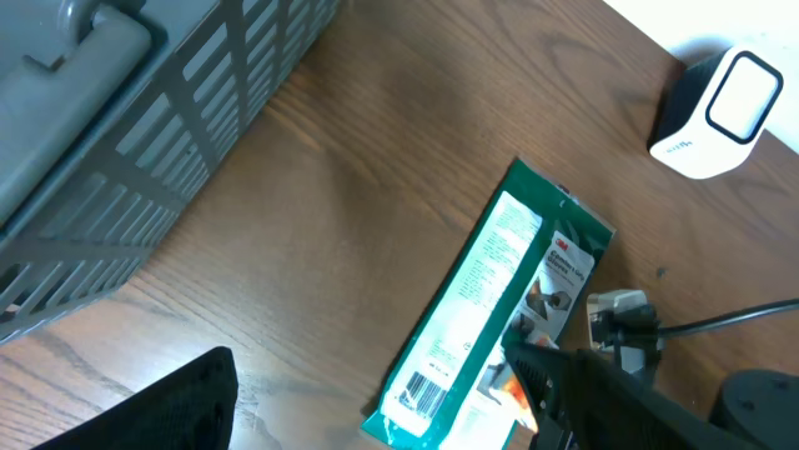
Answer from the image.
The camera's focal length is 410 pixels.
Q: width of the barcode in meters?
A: 0.034
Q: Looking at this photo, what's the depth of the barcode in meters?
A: 0.360
